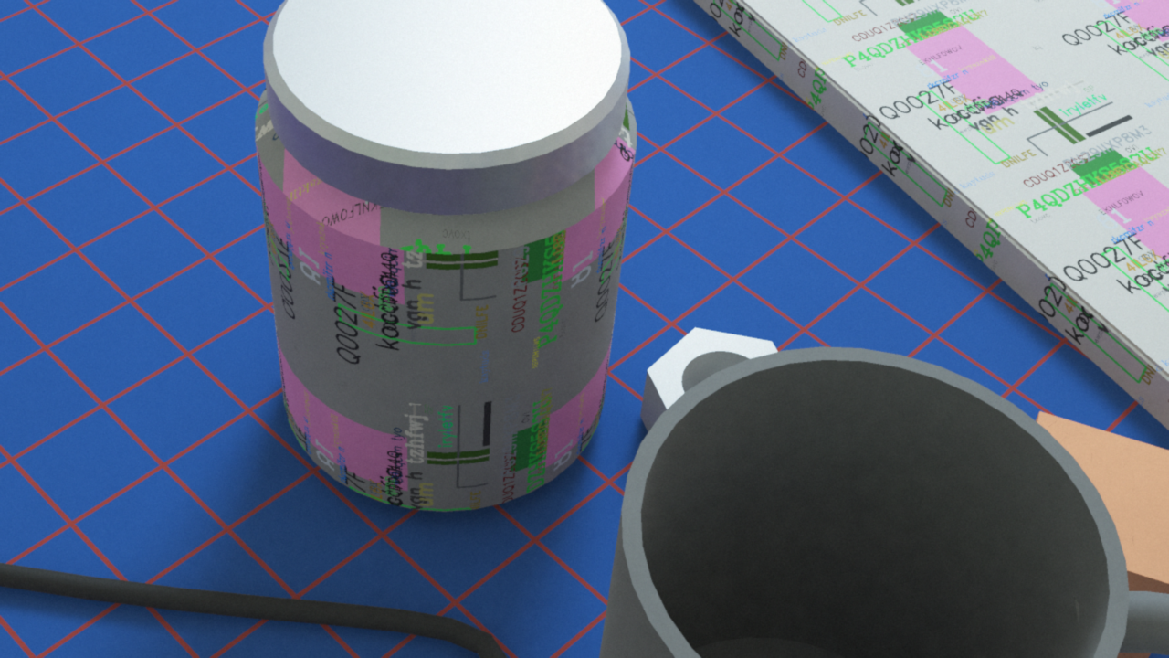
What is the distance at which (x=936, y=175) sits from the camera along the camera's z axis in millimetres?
422

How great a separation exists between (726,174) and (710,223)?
21 millimetres

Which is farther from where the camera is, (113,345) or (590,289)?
(113,345)

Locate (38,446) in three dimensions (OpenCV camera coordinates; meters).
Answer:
(-0.124, 0.027, 0.354)

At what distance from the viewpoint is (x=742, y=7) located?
46.9cm

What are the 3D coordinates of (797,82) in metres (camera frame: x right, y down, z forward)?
(0.063, -0.073, 0.459)

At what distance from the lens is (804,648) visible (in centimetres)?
32.7

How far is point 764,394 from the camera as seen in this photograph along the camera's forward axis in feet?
0.874

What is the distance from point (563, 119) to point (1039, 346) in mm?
173

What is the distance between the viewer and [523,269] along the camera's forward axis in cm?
29.2

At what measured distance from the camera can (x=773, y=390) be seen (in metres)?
0.266

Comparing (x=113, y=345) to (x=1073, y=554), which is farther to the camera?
(x=113, y=345)

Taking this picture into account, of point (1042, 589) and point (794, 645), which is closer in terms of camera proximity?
point (1042, 589)

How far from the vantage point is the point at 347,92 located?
0.282 meters

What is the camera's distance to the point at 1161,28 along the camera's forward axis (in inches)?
18.70

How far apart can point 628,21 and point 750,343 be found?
0.152 m

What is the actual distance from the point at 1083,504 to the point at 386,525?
0.522 ft
